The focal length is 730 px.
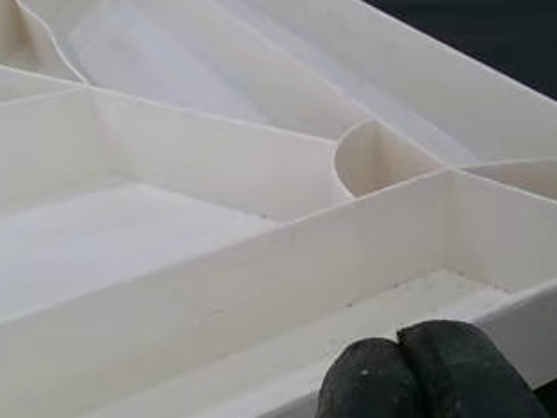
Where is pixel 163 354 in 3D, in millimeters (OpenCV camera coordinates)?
(-30, 38, 189)

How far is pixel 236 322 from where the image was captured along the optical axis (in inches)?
7.69

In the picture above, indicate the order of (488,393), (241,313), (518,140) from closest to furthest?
(488,393) → (241,313) → (518,140)

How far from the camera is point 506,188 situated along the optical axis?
0.199 metres

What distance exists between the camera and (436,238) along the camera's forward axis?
0.217 m

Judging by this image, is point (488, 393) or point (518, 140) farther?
point (518, 140)

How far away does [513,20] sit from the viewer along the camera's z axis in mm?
399

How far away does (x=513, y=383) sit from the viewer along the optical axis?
0.241 ft

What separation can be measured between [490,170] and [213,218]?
0.098 meters

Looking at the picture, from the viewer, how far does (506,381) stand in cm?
7.3

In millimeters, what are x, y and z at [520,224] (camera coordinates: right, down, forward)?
(68, 4, 200)

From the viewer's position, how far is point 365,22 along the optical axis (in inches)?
12.84

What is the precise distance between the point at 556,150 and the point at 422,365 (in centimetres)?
17.7

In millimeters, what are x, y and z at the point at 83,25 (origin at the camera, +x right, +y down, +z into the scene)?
(-105, -98, 415)

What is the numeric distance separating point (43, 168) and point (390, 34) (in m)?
0.149

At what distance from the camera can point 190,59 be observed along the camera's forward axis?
365mm

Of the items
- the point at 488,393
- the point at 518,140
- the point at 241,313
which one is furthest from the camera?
the point at 518,140

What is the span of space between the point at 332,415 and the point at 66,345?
0.384 ft

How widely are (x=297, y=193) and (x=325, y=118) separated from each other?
1.65 inches

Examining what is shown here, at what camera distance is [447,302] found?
21.2cm

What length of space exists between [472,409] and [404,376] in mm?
11

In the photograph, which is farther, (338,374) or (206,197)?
(206,197)
